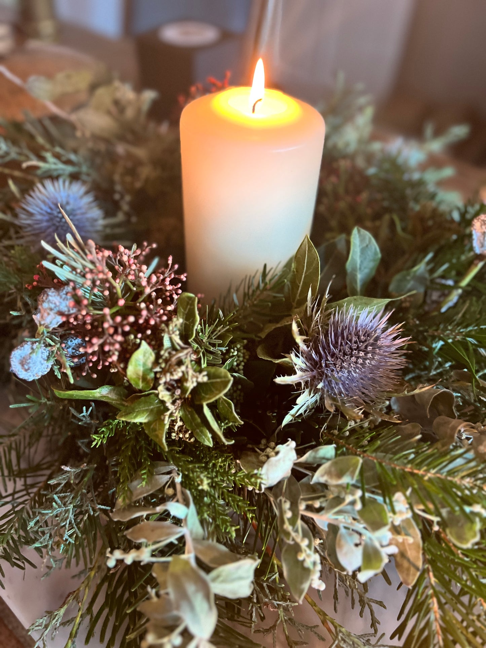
Checking: how far is the point at (255, 234) from my camera right now? Report lengths in cm. Return JSON. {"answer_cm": 34.2}
The pink berry cluster at (120, 304) further away than the candle flame? Return JSON. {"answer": false}
How far do you reckon the blue thistle globe at (345, 359) is from the candle flame at (257, 86)? Report lengths in cm. Return JSON. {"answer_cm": 14.3}
distance camera the green leaf at (192, 597)
Report lengths in cm. Return JSON. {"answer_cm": 23.9}
